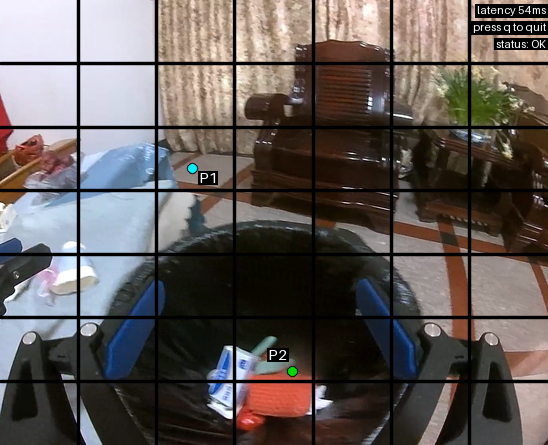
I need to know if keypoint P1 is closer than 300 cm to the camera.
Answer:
yes
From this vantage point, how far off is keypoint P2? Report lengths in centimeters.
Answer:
approx. 36.0 cm
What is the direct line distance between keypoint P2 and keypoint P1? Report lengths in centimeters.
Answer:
approx. 188.9 cm
